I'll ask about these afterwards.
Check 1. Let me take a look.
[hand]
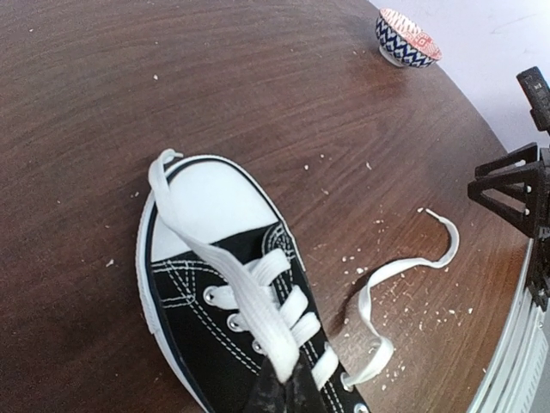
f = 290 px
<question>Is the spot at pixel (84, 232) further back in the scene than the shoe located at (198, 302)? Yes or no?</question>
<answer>yes</answer>
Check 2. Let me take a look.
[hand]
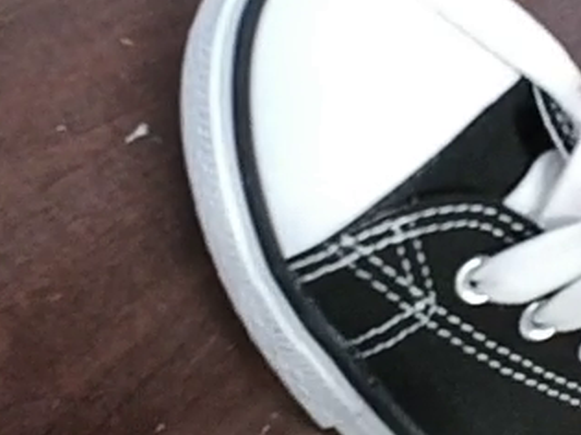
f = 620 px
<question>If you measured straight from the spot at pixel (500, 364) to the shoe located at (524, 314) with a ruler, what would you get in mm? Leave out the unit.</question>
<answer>11</answer>
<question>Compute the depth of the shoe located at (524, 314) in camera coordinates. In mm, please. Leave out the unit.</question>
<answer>113</answer>
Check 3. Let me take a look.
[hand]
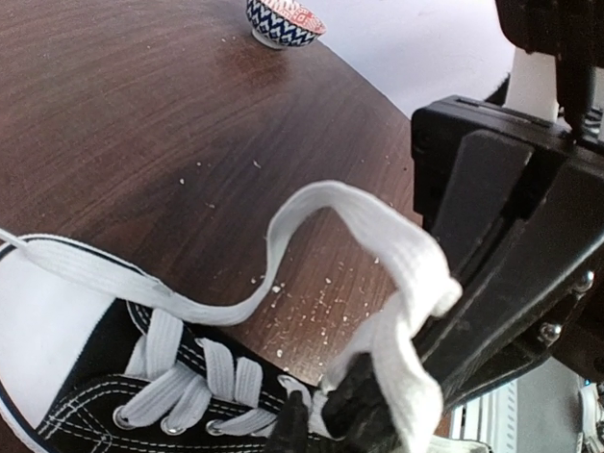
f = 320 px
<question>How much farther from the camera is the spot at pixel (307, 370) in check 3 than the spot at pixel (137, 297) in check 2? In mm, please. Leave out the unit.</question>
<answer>44</answer>
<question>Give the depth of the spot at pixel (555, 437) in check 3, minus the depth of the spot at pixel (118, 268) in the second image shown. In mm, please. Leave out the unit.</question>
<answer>166</answer>
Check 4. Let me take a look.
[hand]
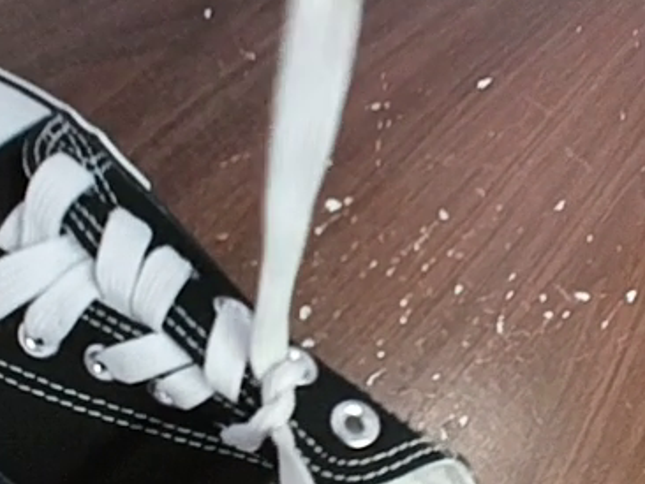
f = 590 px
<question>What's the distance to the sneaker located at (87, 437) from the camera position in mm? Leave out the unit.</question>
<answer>123</answer>
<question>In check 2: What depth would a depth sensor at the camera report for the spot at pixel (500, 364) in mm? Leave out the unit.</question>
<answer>115</answer>
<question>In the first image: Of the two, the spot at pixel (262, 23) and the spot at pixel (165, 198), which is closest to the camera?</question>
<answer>spot at pixel (165, 198)</answer>
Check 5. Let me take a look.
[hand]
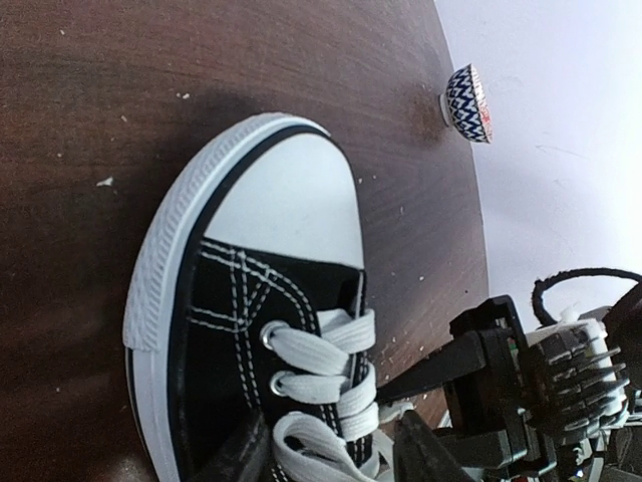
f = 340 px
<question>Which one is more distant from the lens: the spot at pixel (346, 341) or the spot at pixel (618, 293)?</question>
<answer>spot at pixel (618, 293)</answer>
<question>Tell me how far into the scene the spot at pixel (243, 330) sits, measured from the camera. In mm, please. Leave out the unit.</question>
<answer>90</answer>
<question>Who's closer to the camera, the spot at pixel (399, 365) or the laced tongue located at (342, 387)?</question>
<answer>laced tongue located at (342, 387)</answer>
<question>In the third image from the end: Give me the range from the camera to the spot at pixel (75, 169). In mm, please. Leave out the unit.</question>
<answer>156</answer>
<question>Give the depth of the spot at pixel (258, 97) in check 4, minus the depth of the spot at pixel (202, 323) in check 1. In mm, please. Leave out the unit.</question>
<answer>83</answer>
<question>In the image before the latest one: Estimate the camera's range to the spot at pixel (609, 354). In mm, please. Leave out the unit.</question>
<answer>226</answer>
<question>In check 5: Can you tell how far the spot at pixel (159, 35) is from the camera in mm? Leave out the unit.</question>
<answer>102</answer>
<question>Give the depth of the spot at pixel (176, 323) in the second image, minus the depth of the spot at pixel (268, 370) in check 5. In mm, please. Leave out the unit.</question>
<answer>39</answer>
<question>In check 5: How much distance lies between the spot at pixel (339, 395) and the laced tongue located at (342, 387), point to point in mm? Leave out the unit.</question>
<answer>3</answer>
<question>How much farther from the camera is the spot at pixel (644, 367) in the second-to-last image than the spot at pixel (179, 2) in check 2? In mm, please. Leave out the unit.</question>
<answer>82</answer>
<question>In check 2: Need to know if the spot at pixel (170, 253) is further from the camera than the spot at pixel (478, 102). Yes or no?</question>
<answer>yes</answer>
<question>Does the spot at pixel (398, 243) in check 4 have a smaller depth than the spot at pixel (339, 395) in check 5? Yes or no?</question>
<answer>no</answer>
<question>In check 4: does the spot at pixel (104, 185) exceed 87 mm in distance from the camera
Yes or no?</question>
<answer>yes</answer>
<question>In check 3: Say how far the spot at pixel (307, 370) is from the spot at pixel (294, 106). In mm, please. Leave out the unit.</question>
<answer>263</answer>
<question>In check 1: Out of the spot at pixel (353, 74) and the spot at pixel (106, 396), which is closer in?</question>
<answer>spot at pixel (106, 396)</answer>
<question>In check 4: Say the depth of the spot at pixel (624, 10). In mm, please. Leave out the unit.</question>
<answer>339</answer>
